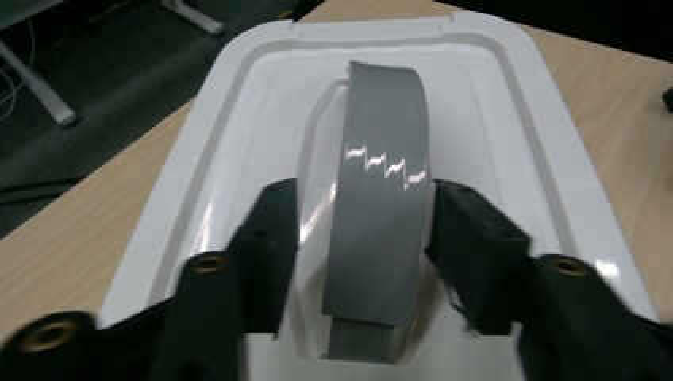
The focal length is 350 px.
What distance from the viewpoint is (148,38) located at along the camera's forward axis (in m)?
1.711

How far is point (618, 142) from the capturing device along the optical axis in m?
0.296

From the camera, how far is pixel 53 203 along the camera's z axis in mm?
318

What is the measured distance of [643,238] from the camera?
0.807ft

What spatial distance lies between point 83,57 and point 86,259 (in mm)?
1866

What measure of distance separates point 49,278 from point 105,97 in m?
1.494

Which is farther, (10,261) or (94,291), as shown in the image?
(10,261)

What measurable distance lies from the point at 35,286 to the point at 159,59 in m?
1.607

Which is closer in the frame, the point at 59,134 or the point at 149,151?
the point at 149,151

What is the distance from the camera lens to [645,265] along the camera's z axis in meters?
0.236

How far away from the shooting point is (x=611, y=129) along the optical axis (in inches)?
12.01

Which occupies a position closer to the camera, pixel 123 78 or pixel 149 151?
pixel 149 151

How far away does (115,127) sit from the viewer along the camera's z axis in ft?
4.436

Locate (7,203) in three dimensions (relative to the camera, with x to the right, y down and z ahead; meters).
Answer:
(-1.133, 0.046, 1.177)

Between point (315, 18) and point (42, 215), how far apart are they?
1.237 feet

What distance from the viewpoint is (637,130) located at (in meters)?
0.301

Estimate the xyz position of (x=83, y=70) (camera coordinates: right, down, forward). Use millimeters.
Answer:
(-1191, -564, 1606)

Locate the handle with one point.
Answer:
[381,183]
